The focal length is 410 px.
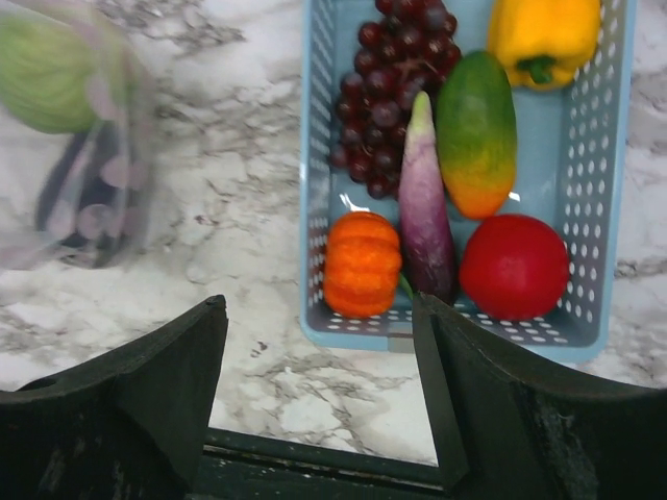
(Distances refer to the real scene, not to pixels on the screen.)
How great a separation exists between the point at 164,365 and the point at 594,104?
1.056 ft

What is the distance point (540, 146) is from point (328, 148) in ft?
0.579

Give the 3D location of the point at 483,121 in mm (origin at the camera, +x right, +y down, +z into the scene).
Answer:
(98, -88, 272)

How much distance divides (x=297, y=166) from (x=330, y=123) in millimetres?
52

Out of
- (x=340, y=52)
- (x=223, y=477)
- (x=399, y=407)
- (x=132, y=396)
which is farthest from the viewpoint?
(x=223, y=477)

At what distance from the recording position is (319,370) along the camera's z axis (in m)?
0.390

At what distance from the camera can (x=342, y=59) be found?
0.352 metres

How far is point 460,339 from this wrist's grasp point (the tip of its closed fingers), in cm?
6.2

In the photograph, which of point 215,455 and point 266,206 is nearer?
point 266,206

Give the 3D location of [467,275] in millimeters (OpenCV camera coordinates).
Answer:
(98, 17, 306)

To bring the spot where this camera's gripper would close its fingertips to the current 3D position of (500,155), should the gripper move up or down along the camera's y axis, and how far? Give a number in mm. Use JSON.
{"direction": "up", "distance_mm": 87}

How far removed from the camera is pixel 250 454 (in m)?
0.412

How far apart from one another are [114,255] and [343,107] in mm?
232

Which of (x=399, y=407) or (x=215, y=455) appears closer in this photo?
(x=399, y=407)

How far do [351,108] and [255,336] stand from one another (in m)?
0.227

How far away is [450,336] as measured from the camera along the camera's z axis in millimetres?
102

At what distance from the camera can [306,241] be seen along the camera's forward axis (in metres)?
0.293

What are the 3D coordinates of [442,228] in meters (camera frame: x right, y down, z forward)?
(0.081, -0.019, 0.312)

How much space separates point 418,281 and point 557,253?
0.332ft

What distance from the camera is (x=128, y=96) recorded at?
0.305 metres

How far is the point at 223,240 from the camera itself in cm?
39.1

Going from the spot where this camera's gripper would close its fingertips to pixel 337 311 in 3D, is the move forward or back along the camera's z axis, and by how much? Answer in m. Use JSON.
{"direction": "forward", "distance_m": 0.166}

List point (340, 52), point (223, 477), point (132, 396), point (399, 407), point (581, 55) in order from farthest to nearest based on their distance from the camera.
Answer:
1. point (223, 477)
2. point (399, 407)
3. point (340, 52)
4. point (581, 55)
5. point (132, 396)

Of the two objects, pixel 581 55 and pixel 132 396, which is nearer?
pixel 132 396

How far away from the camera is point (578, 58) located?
0.907 feet

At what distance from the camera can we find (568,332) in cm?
29.5

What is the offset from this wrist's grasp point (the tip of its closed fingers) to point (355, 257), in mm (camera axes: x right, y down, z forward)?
(19, -16, 141)
